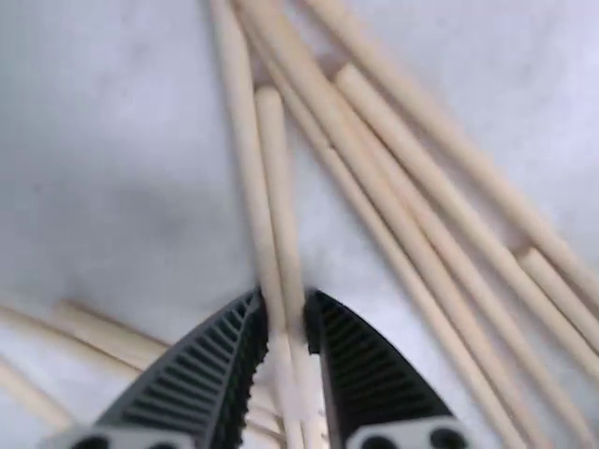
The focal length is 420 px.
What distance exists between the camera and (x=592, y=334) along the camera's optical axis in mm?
124

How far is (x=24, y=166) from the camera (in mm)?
107

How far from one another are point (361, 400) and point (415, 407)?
11 millimetres

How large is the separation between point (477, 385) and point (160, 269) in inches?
4.25

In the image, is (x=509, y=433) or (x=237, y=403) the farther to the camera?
(x=509, y=433)

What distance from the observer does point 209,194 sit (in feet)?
0.371

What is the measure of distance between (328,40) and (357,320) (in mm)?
69

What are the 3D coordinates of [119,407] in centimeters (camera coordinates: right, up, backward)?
(-3.3, -3.7, -8.3)

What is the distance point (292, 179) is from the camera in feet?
0.361

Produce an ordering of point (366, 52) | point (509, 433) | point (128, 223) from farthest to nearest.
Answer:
1. point (509, 433)
2. point (128, 223)
3. point (366, 52)

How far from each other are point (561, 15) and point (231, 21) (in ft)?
0.217

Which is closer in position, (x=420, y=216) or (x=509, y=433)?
(x=420, y=216)

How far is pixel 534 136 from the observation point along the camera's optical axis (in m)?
0.097

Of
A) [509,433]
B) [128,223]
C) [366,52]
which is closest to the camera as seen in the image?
[366,52]

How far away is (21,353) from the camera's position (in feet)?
0.463

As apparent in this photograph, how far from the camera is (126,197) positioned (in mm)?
113

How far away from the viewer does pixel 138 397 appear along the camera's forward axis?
0.085 meters

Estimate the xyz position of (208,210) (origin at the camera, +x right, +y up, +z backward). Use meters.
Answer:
(-0.022, 0.002, -0.116)

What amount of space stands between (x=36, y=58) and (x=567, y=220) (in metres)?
0.131

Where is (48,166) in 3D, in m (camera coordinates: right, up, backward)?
(-0.061, 0.013, -0.107)

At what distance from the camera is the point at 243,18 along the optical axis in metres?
0.091

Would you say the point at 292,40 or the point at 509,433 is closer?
the point at 292,40
